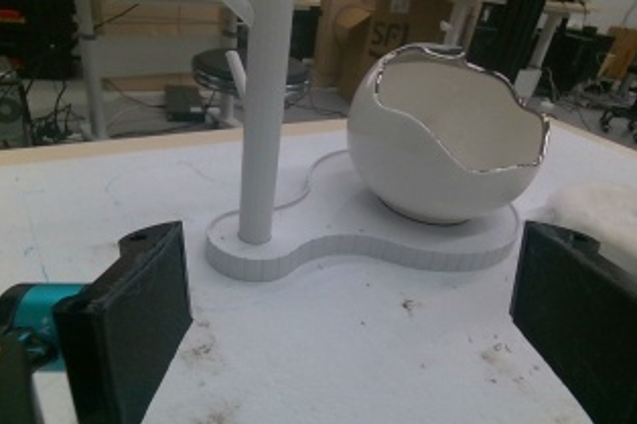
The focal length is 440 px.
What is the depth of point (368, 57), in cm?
254.2
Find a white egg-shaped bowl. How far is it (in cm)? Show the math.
Location: (427, 167)
Opposite edges: (359, 86), (521, 190)
Span in pixels = √((521 − 359)² + (190 − 86)²) = 193 px
True span ≈ 12.4 cm
Distance = focal length × true span ÷ span in pixels = 440 × 12.4 ÷ 193 = 28.3 cm
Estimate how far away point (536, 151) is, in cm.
29.9
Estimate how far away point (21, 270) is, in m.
0.238
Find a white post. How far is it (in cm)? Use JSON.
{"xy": [272, 25], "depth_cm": 20.3}
